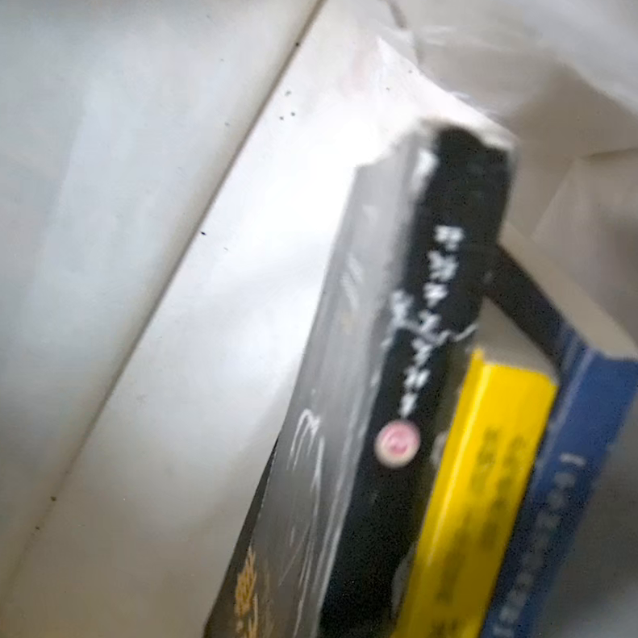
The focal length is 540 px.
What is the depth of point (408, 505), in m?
0.079
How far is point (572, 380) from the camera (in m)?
0.072
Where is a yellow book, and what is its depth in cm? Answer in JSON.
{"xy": [512, 377], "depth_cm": 7.1}
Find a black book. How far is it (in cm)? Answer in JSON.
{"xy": [335, 519], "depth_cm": 7.9}
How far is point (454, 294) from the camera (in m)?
0.073
